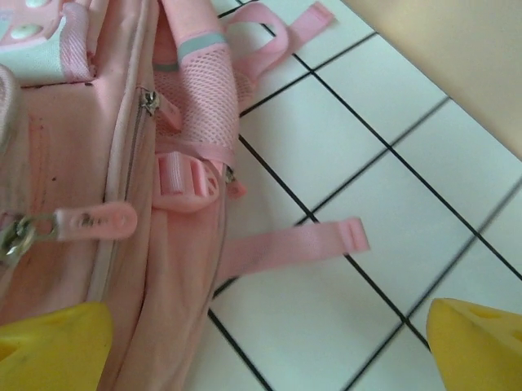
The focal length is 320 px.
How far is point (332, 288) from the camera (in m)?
0.226
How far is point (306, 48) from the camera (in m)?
0.308
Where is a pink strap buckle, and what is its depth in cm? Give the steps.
Position in the image: (185, 182)
Opposite edges: (154, 179), (218, 185)
Size in pixels = sqrt((218 - 154)^2 + (185 - 179)^2) = 64 px
Physical size: about 3.5 cm
Depth = focal length * physical size / size in pixels = 320 * 3.5 / 64 = 17.5 cm
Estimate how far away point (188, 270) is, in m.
0.152
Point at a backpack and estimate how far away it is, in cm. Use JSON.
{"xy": [120, 122], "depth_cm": 14.9}
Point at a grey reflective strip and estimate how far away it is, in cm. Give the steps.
Position in the image: (204, 41)
Opposite edges: (178, 53), (222, 35)
Size in pixels = sqrt((222 - 178)^2 + (53 - 35)^2) = 48 px
Physical size: about 3.3 cm
Depth = focal length * physical size / size in pixels = 320 * 3.3 / 48 = 22.0 cm
